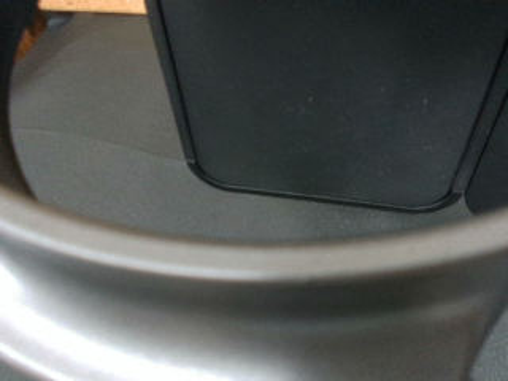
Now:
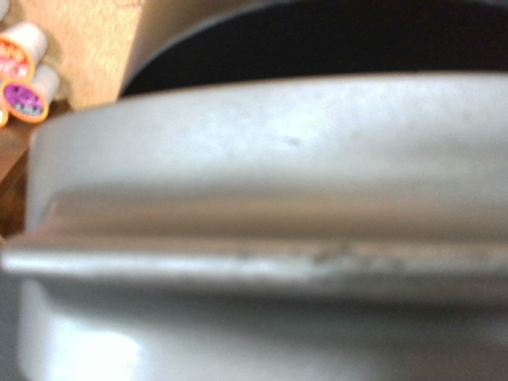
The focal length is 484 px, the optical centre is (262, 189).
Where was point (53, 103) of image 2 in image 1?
out of view
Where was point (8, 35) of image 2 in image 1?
out of view
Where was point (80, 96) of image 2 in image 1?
out of view
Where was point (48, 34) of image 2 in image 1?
out of view
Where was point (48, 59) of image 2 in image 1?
out of view
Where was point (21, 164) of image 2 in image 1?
out of view
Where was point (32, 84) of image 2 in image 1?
out of view
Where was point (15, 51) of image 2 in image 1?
out of view
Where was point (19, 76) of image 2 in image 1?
out of view
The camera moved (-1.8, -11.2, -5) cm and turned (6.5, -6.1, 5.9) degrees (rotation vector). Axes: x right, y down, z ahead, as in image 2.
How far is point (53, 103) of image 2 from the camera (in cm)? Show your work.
Match in image 1: out of view, so can't triangulate
Depth ≈ 54.9 cm
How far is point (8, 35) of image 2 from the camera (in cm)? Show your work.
Match in image 1: out of view, so can't triangulate
Depth ≈ 45.8 cm
